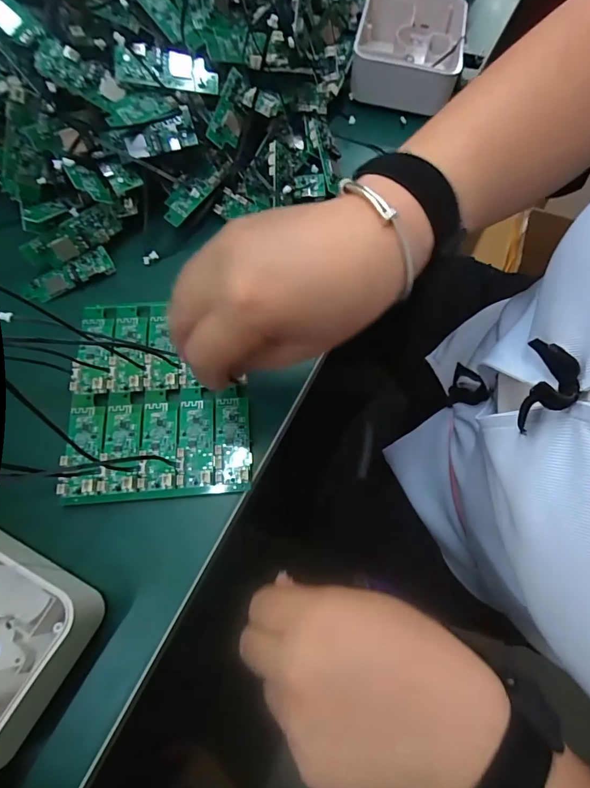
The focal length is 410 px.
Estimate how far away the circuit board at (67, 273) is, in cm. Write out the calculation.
Endpoints: (29, 296), (111, 257)
Real span ≈ 7.0 cm
Span in the image = √((111 - 29)² + (296 - 257)²) = 91 px
Distance from the camera = focal length · real span / span in the image = 410 · 7.0 / 91 = 31.5 cm
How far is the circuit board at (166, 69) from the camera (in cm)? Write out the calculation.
Endpoints: (114, 62), (218, 75)
Real span ≈ 7.6 cm
Span in the image = √((218 - 114)² + (75 - 62)²) = 105 px
Distance from the camera = focal length · real span / span in the image = 410 · 7.6 / 105 = 29.7 cm
